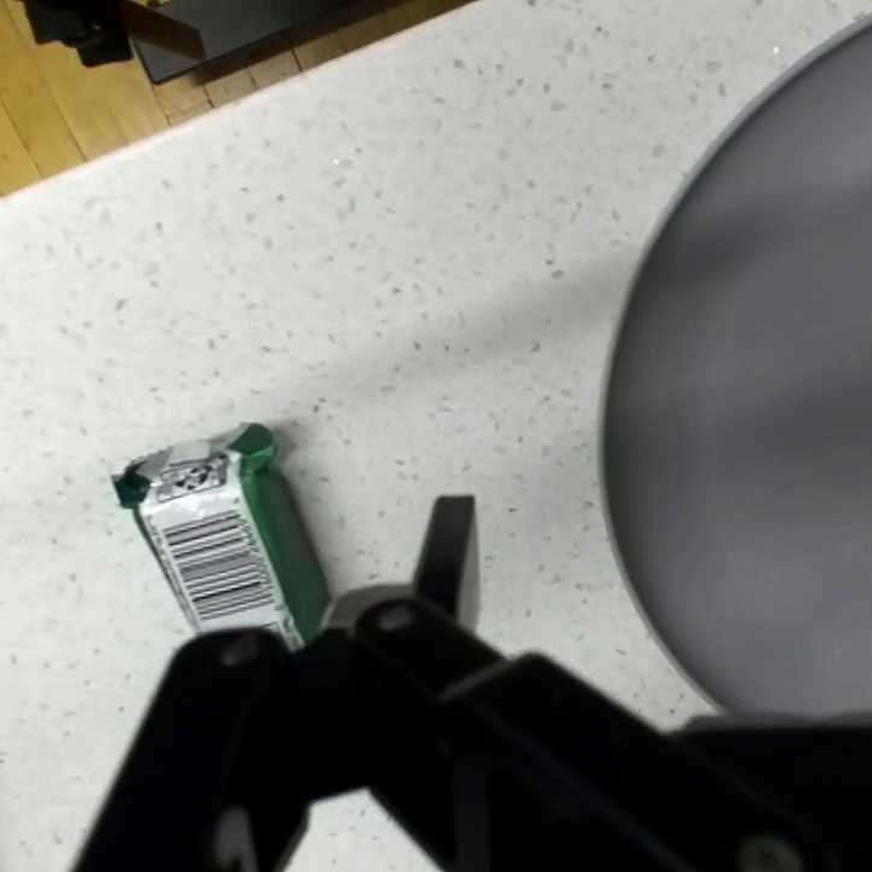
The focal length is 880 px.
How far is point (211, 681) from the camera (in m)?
0.099
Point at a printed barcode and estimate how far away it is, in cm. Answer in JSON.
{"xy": [216, 558], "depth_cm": 26.8}
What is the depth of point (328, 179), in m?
0.260
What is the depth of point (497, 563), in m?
0.297
